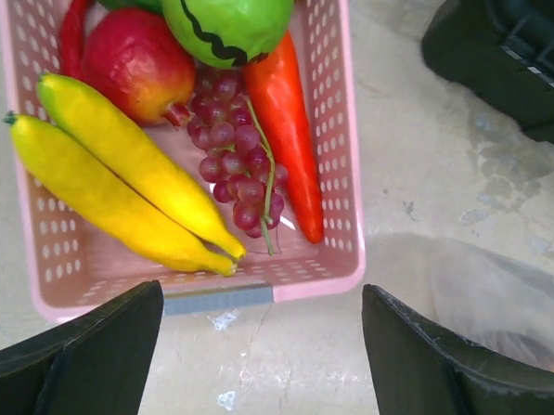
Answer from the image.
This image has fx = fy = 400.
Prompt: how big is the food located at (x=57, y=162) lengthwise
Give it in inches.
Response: 5.8 inches

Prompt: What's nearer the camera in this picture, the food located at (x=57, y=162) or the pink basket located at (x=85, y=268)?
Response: the food

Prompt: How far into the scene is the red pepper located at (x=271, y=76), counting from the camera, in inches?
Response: 11.7 inches

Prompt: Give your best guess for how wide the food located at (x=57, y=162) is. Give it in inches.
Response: 1.3 inches

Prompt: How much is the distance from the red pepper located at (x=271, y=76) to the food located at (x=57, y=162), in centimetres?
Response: 15.8 centimetres

